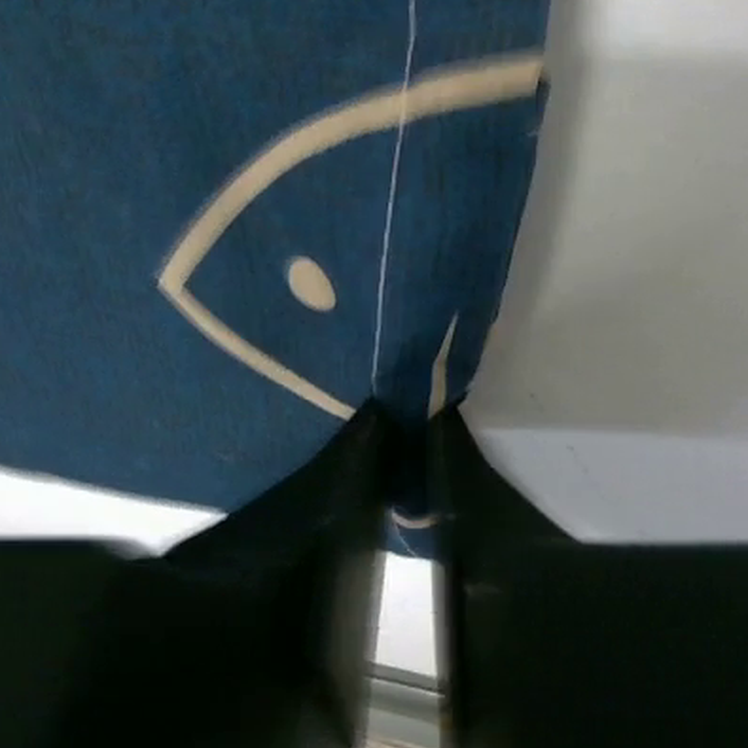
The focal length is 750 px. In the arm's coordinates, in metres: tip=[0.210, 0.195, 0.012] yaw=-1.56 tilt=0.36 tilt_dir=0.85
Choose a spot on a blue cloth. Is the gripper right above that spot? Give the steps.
Blue cloth: at (63, 53)
Going straight down, the gripper lands at: (411, 411)
Error right in the image ≈ -0.056 m
Error up in the image ≈ 0.069 m
Image right, in the arm's axes = (cos(yaw), sin(yaw)) = (cos(-1.56), sin(-1.56)) = (0.011, -1.000)
Image up, in the arm's axes = (-sin(yaw), cos(yaw)) = (1.000, 0.011)
Move = error right × image right + error up × image up = -0.056 × (0.011, -1.000) + 0.069 × (1.000, 0.011) = (0.068, 0.057) m
New position = tip + move = (0.210, 0.195) + (0.068, 0.057) = (0.278, 0.252) m
Length of the move = √(0.068² + 0.057²) = 0.089 m
Lined up (within 0.02 m)? 0.089 ≥ 0.02, so no
